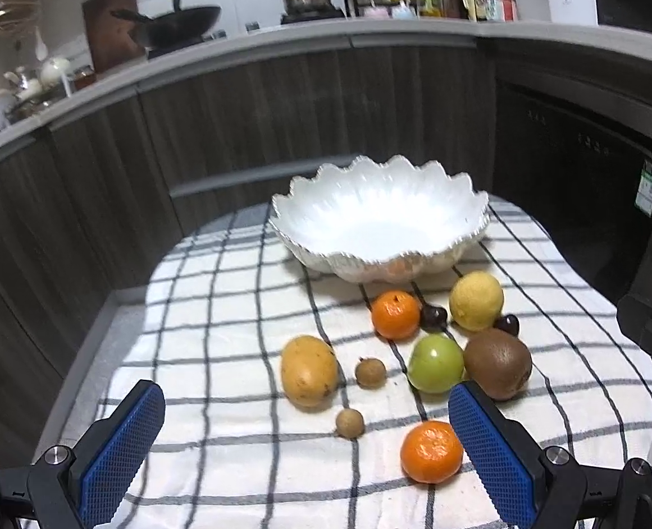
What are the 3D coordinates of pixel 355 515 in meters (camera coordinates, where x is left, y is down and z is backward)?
(-0.023, 0.171, -0.191)

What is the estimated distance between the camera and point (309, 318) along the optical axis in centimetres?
36.8

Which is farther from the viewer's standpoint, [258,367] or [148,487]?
[258,367]

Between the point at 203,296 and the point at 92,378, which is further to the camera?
the point at 92,378

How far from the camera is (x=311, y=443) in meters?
0.243

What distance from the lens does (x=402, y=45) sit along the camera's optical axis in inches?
30.31

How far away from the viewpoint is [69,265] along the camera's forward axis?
0.908 metres

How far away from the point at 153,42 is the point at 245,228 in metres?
0.878

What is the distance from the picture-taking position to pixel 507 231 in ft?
1.521

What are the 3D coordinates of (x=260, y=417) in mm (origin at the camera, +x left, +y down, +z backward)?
(54, 130, -269)

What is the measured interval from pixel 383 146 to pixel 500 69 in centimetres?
42.1

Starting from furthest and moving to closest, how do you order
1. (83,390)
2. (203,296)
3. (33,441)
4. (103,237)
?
(103,237) > (83,390) > (33,441) > (203,296)

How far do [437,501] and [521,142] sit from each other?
34.00 inches

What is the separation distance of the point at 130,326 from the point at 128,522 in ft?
3.567

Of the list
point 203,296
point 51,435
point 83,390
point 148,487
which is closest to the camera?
point 148,487

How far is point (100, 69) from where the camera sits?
110.7cm

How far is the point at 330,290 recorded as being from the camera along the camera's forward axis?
0.405m

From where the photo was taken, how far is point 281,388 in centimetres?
29.5

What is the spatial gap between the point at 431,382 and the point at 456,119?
88.0cm

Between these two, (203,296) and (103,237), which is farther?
(103,237)

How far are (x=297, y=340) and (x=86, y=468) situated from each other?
257mm

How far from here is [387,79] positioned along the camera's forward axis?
82.8 cm

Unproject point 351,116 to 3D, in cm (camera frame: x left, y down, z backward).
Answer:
(-7.4, -40.7, -88.7)
